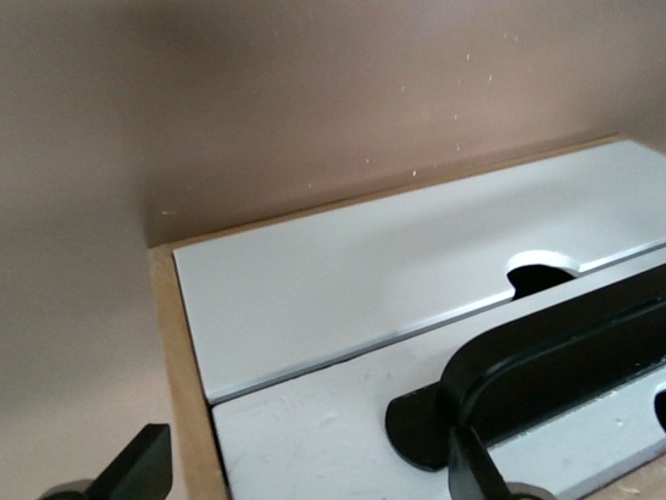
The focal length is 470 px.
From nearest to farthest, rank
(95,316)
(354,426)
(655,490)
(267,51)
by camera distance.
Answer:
(655,490)
(354,426)
(267,51)
(95,316)

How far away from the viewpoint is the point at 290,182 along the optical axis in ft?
0.89

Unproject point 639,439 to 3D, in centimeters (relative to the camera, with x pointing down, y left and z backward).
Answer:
(7.2, -11.7, -17.6)

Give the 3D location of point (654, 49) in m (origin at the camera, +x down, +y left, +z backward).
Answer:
(-0.142, -0.228, -0.330)

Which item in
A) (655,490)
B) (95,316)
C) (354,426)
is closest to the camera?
(655,490)

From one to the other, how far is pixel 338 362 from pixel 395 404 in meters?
0.03

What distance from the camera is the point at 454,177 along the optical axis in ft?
1.04

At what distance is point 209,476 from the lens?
0.563 feet

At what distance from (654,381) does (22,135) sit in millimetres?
287

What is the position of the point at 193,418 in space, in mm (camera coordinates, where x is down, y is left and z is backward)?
(69, 57, -191)

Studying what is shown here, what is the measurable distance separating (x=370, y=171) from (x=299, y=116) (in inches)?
2.36

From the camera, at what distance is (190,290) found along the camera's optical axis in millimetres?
246

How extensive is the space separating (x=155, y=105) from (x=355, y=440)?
0.17 meters

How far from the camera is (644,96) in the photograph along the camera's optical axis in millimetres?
352

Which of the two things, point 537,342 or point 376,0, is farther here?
point 376,0

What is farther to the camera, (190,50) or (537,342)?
(190,50)

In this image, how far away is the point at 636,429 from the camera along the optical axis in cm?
17.9

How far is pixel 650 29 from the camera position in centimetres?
31.9

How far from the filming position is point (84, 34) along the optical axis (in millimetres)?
193

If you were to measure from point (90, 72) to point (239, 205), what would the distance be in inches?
3.82

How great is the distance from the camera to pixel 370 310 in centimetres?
23.0

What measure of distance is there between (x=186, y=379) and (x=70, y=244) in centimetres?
9.3

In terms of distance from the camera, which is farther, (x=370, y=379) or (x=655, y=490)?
(x=370, y=379)
